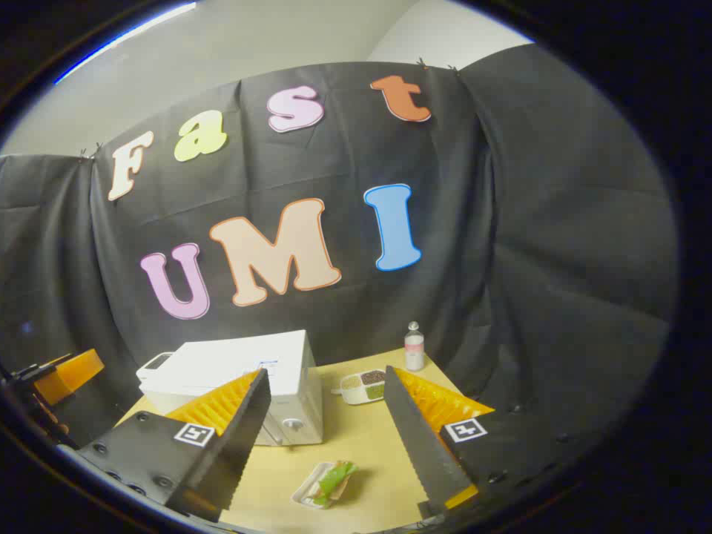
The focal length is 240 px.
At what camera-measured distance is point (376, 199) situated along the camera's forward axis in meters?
0.716

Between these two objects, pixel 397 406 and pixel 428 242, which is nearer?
pixel 397 406

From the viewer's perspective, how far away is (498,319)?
0.846 m

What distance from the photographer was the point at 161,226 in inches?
23.33

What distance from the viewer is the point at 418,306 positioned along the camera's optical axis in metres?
0.811

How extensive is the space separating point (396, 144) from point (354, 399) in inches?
36.36

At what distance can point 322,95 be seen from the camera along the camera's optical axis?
0.624 meters

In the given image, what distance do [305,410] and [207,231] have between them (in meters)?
0.640

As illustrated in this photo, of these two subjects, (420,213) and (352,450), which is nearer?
(352,450)

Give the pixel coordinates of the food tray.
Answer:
(308, 489)

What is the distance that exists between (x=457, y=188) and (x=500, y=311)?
570 mm

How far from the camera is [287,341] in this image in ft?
1.871

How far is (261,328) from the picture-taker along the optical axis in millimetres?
728

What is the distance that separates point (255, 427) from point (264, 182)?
2.349 ft

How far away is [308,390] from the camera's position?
1.504ft

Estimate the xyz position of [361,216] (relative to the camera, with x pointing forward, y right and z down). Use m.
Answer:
(0.720, 0.020, -0.178)

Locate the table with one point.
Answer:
[370, 452]

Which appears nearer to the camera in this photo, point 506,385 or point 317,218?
point 317,218

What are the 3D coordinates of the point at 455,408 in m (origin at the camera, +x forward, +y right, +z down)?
(0.088, 0.051, 0.076)
